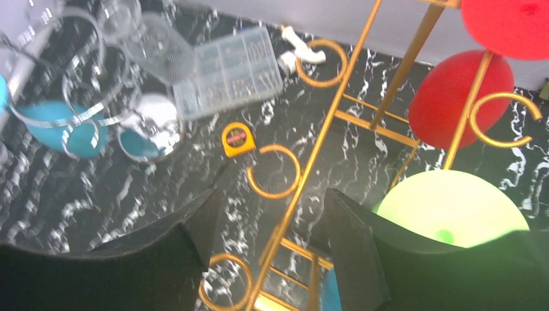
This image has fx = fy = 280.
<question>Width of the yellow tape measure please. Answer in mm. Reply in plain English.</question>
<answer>Approximately 57 mm.</answer>
